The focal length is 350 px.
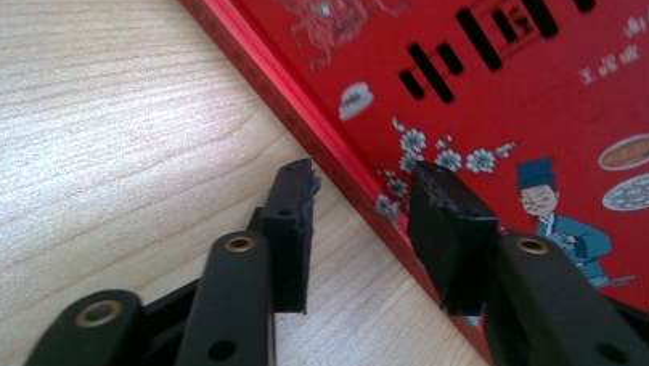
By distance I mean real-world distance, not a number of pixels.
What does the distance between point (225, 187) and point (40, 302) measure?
1.88 inches

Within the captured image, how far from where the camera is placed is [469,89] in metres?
0.086

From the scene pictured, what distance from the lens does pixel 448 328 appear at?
0.134 metres

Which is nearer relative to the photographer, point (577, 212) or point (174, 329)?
point (174, 329)

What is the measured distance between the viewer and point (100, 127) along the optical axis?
0.086 m

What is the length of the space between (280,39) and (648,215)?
104 mm

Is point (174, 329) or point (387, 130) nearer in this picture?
point (174, 329)

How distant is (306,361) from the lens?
0.335 feet

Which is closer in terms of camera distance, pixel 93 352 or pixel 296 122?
pixel 93 352

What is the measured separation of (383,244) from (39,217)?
0.322 feet

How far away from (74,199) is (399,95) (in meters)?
0.083

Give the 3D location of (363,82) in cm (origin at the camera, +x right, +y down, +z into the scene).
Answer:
(1.1, -2.7, 9.3)

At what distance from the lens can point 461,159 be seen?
95mm

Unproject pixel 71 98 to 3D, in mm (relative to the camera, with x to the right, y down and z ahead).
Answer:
(-61, -20, 84)

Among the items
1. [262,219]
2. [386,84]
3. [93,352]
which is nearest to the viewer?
[93,352]

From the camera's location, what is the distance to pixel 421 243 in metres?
0.089

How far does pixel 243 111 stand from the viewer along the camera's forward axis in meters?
0.107

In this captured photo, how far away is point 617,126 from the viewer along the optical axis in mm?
78

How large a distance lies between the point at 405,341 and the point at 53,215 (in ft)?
0.366

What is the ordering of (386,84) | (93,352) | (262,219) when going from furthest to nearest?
(386,84)
(262,219)
(93,352)

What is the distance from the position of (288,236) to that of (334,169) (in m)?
0.036

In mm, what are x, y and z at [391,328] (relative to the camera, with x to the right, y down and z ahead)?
(23, 51, 121)

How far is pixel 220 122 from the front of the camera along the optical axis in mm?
103
